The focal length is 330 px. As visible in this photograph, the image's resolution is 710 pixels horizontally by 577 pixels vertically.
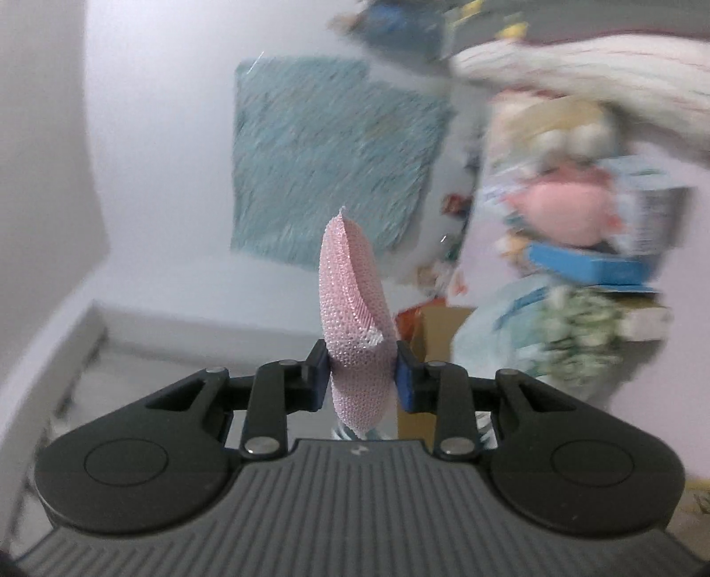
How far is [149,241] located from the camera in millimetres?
2162

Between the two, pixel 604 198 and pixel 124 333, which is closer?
pixel 604 198

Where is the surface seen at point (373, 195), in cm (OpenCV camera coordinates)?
(9.4, -48.7, 195.5)

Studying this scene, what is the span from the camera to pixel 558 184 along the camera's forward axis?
22.3 centimetres

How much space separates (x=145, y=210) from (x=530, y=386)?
2.554 meters

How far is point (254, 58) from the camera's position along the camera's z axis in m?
1.494

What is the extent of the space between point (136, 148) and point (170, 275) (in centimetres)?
97.7

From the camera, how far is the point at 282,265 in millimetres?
2291

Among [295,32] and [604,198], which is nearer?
[604,198]

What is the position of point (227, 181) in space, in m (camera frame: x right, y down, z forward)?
(-0.821, -0.603, 1.930)

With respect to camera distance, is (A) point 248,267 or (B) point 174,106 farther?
(A) point 248,267

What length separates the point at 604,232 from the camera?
193 millimetres

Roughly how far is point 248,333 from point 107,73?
80.76 inches

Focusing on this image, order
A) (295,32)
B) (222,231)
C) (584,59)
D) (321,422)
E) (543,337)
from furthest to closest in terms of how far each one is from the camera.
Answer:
(222,231) > (321,422) > (295,32) > (543,337) > (584,59)

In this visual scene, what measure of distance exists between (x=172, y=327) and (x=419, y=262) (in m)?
1.736

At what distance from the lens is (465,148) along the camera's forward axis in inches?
67.63

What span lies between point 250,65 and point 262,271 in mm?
1350

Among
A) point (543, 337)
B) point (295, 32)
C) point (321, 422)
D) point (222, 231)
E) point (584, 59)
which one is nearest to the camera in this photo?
point (584, 59)

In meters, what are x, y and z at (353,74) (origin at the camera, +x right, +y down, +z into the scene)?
(-0.026, -1.084, 1.546)

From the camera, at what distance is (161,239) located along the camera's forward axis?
7.104 feet

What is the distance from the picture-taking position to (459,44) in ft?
1.248

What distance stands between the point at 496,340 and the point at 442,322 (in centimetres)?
25.0

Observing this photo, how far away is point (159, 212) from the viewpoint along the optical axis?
2.044 metres
